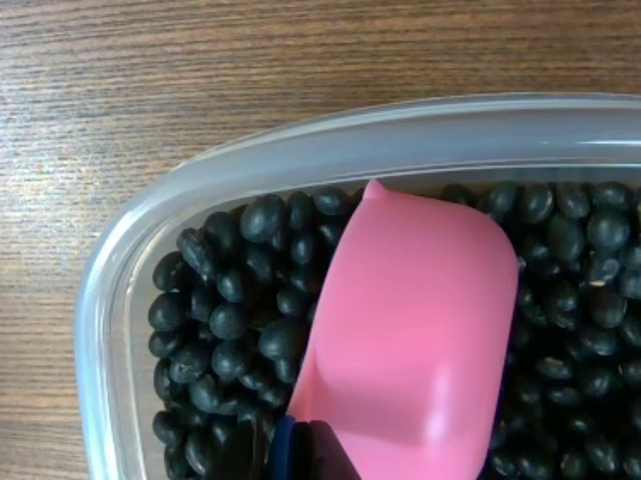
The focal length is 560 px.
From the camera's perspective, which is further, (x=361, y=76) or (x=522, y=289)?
(x=361, y=76)

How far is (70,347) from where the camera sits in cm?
19.8

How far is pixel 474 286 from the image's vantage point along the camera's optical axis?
0.417ft

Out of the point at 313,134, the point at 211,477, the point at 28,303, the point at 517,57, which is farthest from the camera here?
the point at 28,303

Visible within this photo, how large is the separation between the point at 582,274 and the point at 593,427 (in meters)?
0.04

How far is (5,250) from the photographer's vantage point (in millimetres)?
196

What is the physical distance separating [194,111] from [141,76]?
0.072 ft

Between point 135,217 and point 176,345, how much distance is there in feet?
0.14

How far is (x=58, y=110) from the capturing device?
0.19 meters

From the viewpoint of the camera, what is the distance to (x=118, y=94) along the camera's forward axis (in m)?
0.18

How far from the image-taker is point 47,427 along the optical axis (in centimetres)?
20.5

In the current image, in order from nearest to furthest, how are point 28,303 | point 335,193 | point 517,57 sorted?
1. point 335,193
2. point 517,57
3. point 28,303

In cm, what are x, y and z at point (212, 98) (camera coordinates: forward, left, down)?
(17.8, 3.5, -4.6)

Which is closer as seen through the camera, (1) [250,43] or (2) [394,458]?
(2) [394,458]

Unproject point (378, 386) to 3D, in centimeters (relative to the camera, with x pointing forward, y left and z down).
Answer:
(11.9, -1.2, 3.1)

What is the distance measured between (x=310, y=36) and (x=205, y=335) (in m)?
0.10

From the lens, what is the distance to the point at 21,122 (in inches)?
7.41

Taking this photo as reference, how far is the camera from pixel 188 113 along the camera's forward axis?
7.08 inches

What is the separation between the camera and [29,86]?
0.610 feet

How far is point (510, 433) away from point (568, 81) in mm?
100

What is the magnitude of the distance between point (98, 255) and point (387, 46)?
0.349 feet

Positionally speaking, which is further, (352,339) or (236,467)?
(352,339)

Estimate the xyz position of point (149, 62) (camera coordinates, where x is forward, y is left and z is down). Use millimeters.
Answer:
(179, 56, -59)
